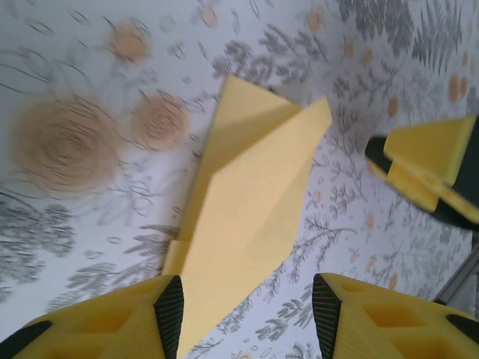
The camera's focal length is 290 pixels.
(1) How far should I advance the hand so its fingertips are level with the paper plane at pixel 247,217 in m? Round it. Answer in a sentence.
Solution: For the fingertips to be even with the paper plane at pixel 247,217, the arm must advance 0.07 meters.
